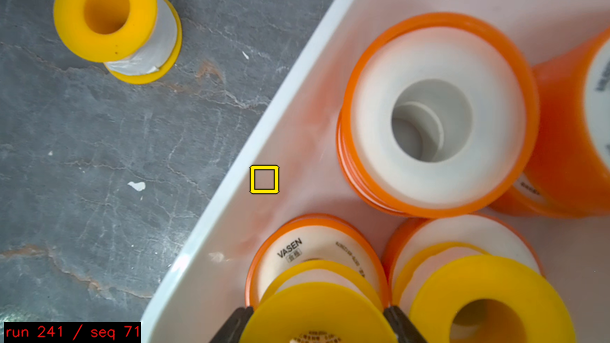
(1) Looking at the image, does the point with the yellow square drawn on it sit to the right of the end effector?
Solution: No.
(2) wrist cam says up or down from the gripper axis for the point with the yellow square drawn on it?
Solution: Up.
